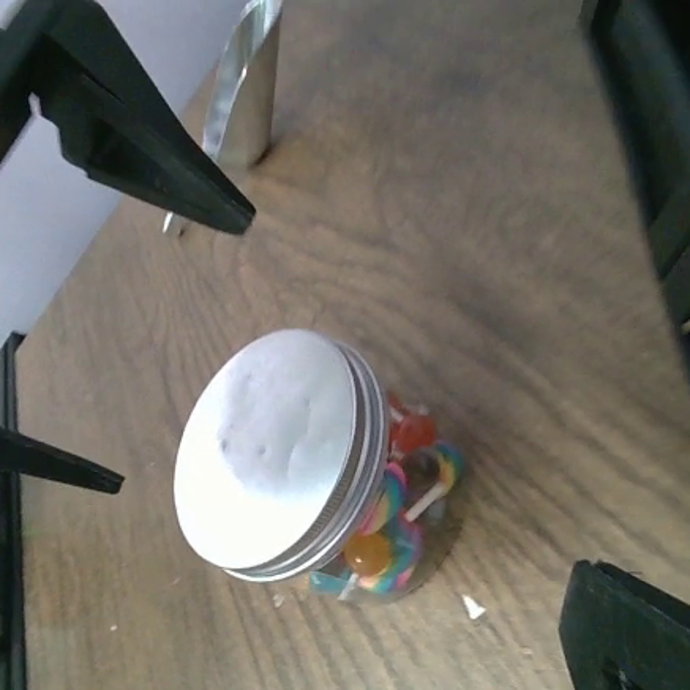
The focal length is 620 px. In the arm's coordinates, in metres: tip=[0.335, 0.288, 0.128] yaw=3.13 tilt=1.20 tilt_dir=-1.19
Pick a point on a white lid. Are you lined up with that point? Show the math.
White lid: at (266, 442)
Where the gripper would land if lowered vertically: (591, 685)
Offset right in the image ≈ -0.057 m
Offset up in the image ≈ 0.069 m
Image right, in the arm's axes = (cos(yaw), sin(yaw)) = (cos(3.13), sin(3.13)) = (-1.000, 0.012)
Image up, in the arm's axes = (-sin(yaw), cos(yaw)) = (-0.012, -1.000)
Move = offset right × image right + offset up × image up = -0.057 × (-1.000, 0.012) + 0.069 × (-0.012, -1.000) = (0.056, -0.070) m
Target = tip + move = (0.335, 0.288) + (0.056, -0.070) = (0.391, 0.218) m
Length of the move = √(0.056² + (-0.070)²) = 0.090 m
Lined up (within 0.02 m)? 0.090 ≥ 0.02, so no
